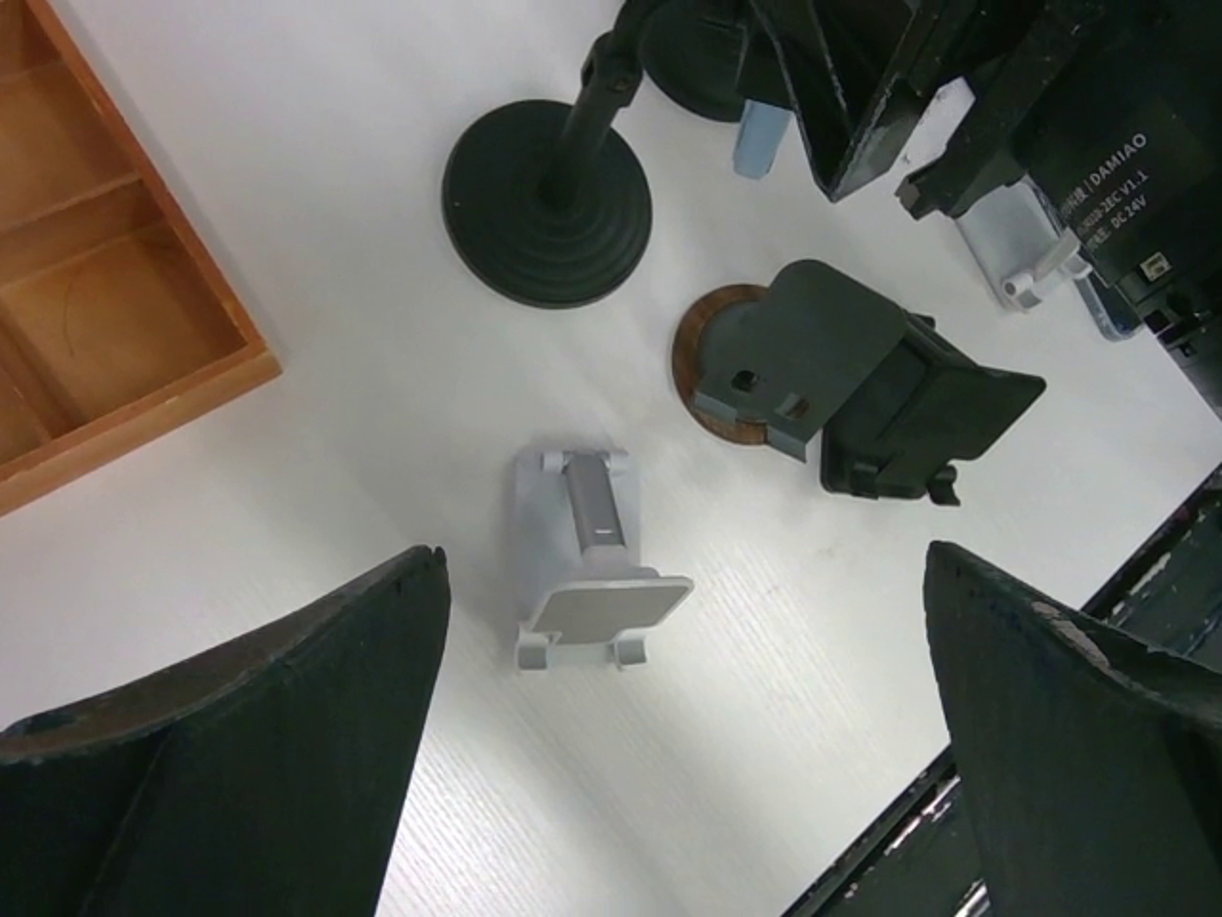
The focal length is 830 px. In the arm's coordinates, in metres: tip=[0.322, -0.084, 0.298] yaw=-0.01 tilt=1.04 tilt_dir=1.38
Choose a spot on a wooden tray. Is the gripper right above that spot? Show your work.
Wooden tray: pixel (63, 335)
Going straight down, the gripper lands at: (519, 568)
Error right in the image: about -0.203 m
Error up in the image: about 0.103 m
Image right, in the arm's axes = (cos(yaw), sin(yaw)) = (cos(-0.01), sin(-0.01)) = (1.000, -0.010)
Image up, in the arm's axes = (-sin(yaw), cos(yaw)) = (0.010, 1.000)
Move = error right * image right + error up * image up = -0.203 * (1.000, -0.010) + 0.103 * (0.010, 1.000) = (-0.202, 0.105) m
Goal = tip + move = (0.322, -0.084) + (-0.202, 0.105) = (0.120, 0.021) m
Length of the move = sqrt((-0.202)^2 + 0.105^2) = 0.228 m
Lined up (within 0.02 m)? 0.228 >= 0.02, so no
